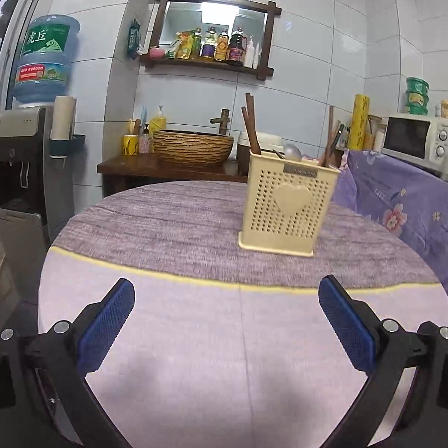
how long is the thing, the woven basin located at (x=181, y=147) 34.5 cm
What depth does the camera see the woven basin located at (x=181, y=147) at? 89.6 cm
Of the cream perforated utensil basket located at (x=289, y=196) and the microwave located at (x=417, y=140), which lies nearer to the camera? the cream perforated utensil basket
